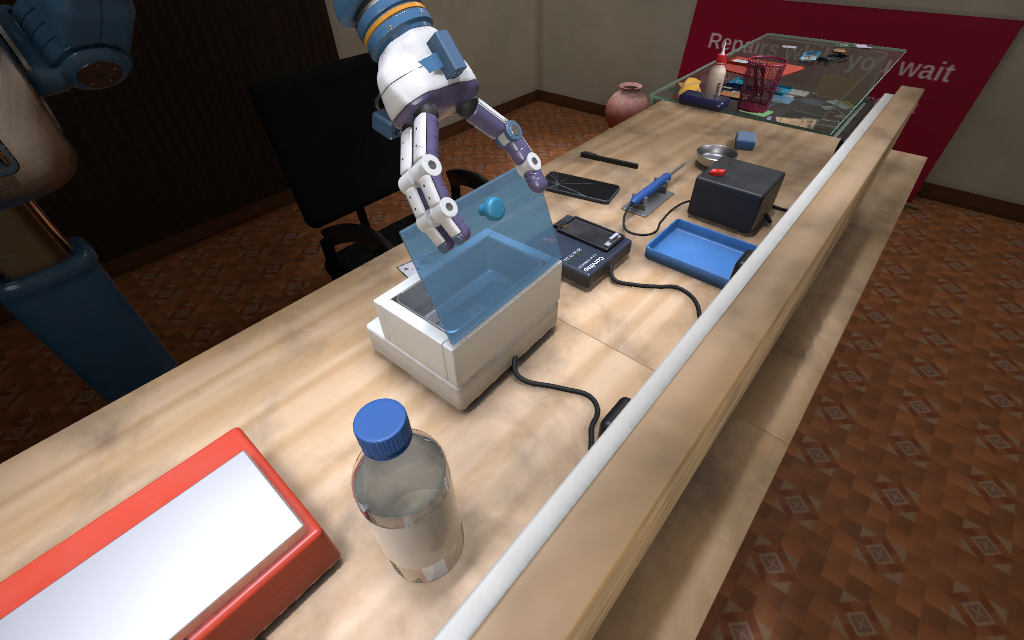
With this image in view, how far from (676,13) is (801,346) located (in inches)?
131.85

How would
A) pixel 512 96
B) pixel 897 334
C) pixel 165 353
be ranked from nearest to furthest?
pixel 165 353, pixel 897 334, pixel 512 96

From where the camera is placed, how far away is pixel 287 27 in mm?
2382

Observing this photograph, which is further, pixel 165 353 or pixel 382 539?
pixel 165 353

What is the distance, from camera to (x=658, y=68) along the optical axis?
130.53 inches

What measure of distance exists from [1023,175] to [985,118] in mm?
368

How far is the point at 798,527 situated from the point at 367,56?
1975 millimetres

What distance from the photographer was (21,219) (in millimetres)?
783

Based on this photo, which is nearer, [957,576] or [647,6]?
[957,576]

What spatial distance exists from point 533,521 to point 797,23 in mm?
3471

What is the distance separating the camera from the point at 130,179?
216.6cm

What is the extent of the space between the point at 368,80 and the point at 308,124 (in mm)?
259

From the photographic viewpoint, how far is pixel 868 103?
167.7 centimetres

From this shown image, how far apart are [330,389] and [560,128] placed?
355.7cm

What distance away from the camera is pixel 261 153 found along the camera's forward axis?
2558 mm

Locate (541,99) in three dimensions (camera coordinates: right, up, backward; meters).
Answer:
(0.270, 2.018, -4.119)

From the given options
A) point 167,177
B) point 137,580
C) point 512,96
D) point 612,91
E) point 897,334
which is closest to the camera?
point 137,580

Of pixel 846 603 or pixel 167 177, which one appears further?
pixel 167 177

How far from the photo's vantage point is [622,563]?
0.232 meters

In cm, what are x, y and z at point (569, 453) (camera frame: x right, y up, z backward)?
(5.9, -13.7, -46.2)

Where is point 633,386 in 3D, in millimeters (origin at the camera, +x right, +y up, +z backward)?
(141, -77, -523)

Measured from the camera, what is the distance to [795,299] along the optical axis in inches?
17.23

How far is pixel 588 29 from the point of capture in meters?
3.505
